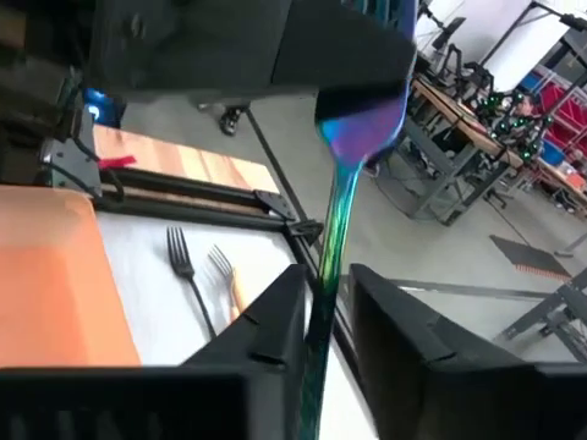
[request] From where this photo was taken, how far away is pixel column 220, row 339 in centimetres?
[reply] 6.7 centimetres.
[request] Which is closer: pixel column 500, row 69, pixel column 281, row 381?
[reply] Pixel column 281, row 381.
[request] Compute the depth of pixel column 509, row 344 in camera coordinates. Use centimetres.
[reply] 264.9 centimetres.
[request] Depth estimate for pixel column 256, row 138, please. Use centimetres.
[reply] 299.0 centimetres.
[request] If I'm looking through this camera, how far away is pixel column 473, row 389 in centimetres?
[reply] 4.7 centimetres.
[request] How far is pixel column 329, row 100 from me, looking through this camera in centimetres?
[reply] 11.7 centimetres.
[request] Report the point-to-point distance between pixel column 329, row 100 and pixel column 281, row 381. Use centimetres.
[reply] 8.3 centimetres.
